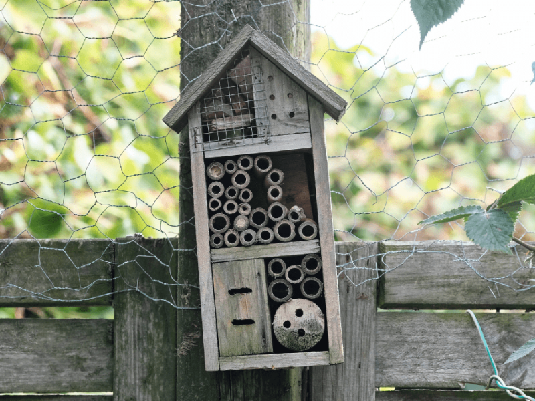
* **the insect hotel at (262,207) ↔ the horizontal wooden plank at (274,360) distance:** 13 centimetres
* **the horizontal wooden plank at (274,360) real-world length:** 9 centimetres
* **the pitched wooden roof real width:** 14 centimetres
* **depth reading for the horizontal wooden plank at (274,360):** 47 centimetres
